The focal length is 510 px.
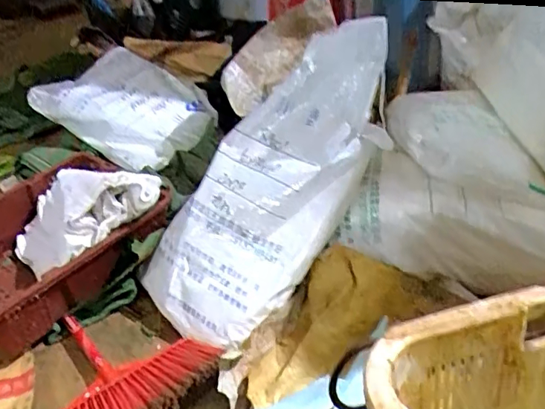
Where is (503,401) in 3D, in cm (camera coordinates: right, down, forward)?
(26.3, 22.4, 58.4)

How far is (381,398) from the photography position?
44.4 centimetres

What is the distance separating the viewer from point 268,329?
928 mm

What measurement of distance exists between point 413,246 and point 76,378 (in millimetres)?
672

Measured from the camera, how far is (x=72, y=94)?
165.3 cm

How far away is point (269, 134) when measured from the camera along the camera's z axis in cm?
105.5

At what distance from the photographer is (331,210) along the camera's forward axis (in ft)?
3.12

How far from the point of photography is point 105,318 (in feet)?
3.57

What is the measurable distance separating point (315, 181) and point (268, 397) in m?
0.39

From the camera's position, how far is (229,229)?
39.02 inches

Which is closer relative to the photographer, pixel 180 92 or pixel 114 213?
pixel 114 213

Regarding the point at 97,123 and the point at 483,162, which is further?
the point at 97,123

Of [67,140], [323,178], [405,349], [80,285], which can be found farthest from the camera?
[67,140]

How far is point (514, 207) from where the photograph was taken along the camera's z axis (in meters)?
0.97

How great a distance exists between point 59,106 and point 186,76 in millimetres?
439

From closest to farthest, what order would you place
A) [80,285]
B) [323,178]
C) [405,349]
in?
[405,349]
[323,178]
[80,285]

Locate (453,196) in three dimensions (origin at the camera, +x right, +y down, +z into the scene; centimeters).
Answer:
(35.5, -1.5, 100.7)

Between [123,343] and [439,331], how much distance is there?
0.74 meters

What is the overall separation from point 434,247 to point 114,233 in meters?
0.62

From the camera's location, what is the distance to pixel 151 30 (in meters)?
2.27

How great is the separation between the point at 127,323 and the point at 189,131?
0.65 meters

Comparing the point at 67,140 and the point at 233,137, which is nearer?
the point at 233,137

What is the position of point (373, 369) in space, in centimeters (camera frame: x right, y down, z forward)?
(9.1, 14.9, 46.2)
